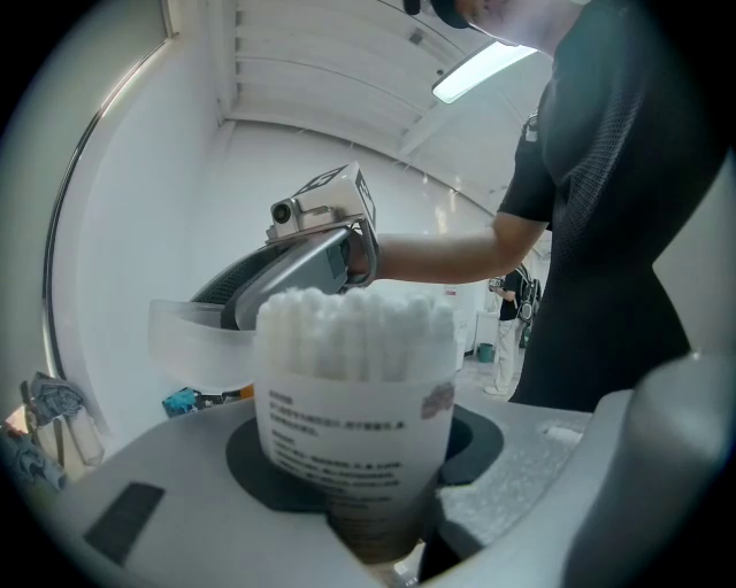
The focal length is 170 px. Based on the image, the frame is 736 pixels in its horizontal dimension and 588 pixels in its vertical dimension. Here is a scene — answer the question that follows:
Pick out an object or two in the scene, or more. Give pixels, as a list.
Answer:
- container (350, 426)
- lid (190, 340)
- cotton swabs (357, 329)

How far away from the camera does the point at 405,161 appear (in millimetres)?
1891

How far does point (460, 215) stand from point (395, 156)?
1.44m

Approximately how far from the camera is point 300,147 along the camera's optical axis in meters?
1.43

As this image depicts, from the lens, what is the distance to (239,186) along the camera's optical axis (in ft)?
4.04

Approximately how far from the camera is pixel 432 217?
7.315 feet

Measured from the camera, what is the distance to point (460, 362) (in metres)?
2.17

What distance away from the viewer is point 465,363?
2.32 m

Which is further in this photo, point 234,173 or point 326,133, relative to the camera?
point 326,133

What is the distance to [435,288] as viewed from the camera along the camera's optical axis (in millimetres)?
2223

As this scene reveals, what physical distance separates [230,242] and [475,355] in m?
3.68

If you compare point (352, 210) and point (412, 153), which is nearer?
point (352, 210)

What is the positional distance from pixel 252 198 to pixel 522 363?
4119mm

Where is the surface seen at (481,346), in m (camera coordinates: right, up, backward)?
(1.828, -0.858, -2.406)

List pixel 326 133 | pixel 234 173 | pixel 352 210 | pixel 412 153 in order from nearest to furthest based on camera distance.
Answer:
pixel 352 210 < pixel 234 173 < pixel 326 133 < pixel 412 153

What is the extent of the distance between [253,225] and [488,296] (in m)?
3.76

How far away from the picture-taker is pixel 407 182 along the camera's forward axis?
79.50 inches

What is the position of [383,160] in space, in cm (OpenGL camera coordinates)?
(21.2, 165.8, -184.8)
